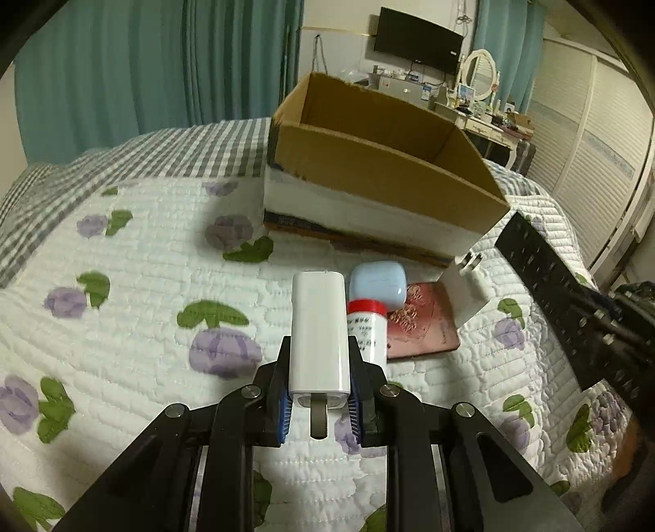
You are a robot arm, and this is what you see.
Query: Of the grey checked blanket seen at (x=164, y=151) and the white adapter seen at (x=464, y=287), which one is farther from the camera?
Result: grey checked blanket
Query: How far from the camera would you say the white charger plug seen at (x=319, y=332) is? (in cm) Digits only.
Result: 9.4
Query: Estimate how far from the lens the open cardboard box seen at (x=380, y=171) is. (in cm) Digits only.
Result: 16.8
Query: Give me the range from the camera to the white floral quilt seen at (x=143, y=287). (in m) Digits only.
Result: 0.172
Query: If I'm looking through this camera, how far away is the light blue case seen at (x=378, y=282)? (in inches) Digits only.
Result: 8.0
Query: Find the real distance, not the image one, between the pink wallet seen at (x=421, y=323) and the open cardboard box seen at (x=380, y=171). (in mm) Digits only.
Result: 124
